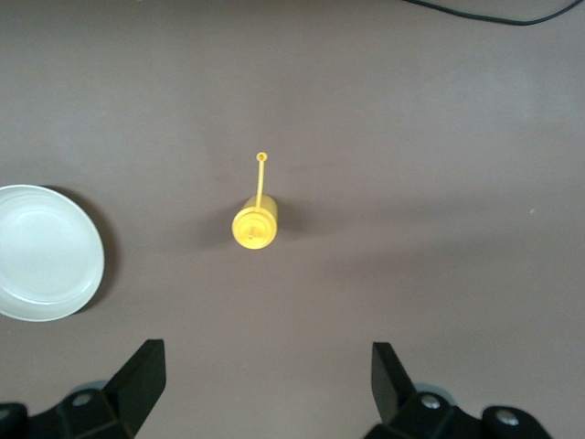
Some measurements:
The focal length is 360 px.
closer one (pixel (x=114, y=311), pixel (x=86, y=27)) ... pixel (x=86, y=27)
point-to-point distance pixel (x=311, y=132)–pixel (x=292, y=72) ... 8.5 cm
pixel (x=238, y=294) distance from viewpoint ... 54.5 cm
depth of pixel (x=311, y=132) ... 50.7 cm
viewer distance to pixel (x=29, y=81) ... 47.5 cm
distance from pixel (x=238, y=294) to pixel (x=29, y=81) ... 41.3 cm
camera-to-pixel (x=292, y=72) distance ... 49.2 cm
